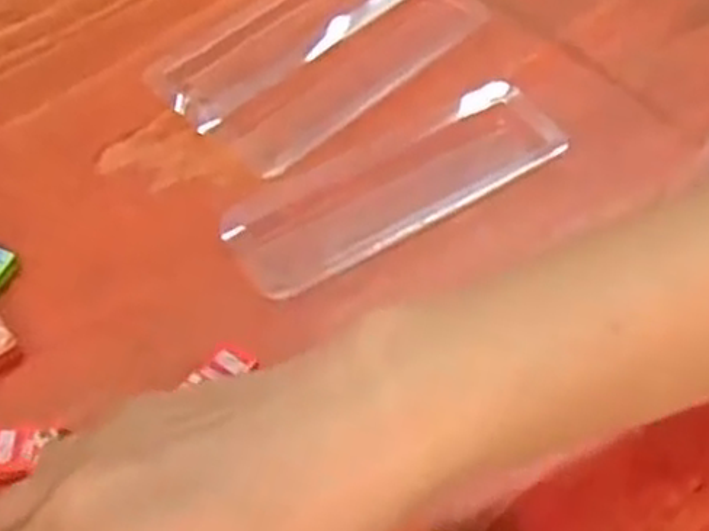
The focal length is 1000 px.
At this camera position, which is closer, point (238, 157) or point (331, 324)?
point (331, 324)

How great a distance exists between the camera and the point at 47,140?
0.42 m

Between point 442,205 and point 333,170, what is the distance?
0.05m

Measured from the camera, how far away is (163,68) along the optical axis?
0.44m

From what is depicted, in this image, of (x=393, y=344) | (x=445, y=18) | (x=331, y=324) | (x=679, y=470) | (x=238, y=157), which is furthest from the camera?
(x=445, y=18)

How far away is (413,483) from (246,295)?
0.15 m

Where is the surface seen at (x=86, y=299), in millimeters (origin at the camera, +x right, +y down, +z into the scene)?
(-97, 13, 375)

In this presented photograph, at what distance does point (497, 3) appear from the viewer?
1.506ft

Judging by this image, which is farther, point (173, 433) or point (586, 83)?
point (586, 83)

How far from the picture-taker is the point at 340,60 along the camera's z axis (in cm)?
44.0

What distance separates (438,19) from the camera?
0.45m

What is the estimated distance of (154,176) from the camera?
40.9cm

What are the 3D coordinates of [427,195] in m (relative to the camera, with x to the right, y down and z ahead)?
(0.029, -0.028, 0.397)

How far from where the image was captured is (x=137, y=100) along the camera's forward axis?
43.5 cm

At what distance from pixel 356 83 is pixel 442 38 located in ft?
0.15

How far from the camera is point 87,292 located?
1.233 feet

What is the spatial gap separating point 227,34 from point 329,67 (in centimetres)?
5.0

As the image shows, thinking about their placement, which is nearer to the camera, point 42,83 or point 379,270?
point 379,270

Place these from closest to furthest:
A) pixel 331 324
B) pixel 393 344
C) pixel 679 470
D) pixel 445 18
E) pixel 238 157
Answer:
pixel 393 344 → pixel 679 470 → pixel 331 324 → pixel 238 157 → pixel 445 18

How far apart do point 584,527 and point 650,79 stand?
0.21 metres

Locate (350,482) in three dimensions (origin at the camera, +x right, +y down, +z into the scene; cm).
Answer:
(-0.1, 5.1, 23.7)

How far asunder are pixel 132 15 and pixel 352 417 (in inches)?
11.46

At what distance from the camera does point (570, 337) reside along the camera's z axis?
0.816 ft
